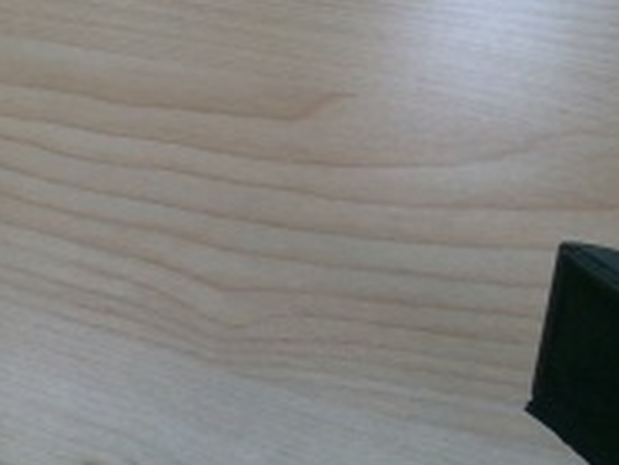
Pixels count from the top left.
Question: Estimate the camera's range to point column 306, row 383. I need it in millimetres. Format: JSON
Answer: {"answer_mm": 147}

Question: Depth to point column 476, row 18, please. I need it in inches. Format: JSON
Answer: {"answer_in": 8.6}

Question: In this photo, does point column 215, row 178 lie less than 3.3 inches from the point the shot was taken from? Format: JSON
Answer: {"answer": false}

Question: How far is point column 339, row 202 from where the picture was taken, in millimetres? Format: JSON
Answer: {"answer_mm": 175}

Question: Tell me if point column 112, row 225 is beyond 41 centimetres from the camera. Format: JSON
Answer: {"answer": false}

